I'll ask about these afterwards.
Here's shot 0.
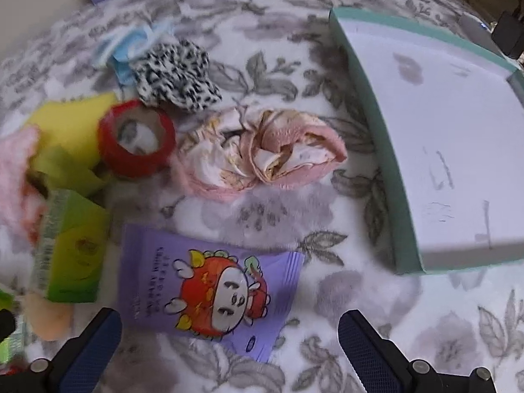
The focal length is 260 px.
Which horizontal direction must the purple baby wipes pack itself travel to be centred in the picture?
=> Right
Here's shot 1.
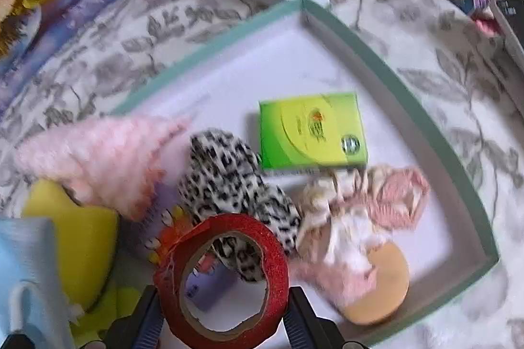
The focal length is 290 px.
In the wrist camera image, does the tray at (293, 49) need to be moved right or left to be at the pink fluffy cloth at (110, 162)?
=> Left
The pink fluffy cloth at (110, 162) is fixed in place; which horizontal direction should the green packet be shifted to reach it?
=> Left
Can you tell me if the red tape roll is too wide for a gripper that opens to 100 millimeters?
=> No
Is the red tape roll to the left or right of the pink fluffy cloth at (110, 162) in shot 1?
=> Right
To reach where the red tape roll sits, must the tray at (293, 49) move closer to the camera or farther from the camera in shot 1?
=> Closer
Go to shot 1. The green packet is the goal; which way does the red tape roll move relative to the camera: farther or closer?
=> Farther
